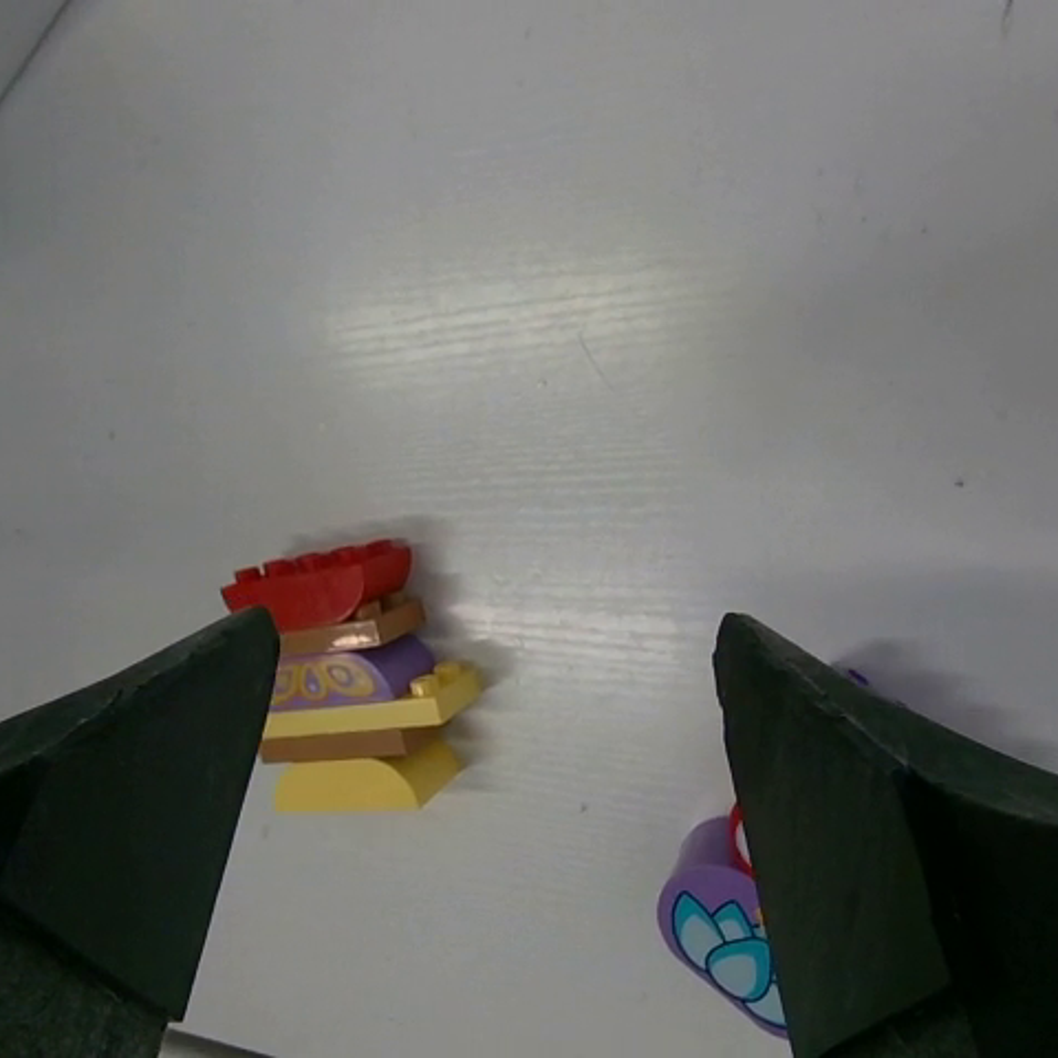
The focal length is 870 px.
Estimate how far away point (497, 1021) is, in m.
0.327
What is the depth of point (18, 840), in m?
0.075
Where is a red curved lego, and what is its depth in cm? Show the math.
Position in the image: (316, 589)
Edges: (227, 607), (409, 572)
Span in the image = √((409 - 227)² + (607 - 572)²) = 185 px
Actual span ≈ 6.7 cm
Depth = focal length × actual span / span in the image = 870 × 6.7 / 185 = 31.5 cm
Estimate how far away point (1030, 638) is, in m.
0.237
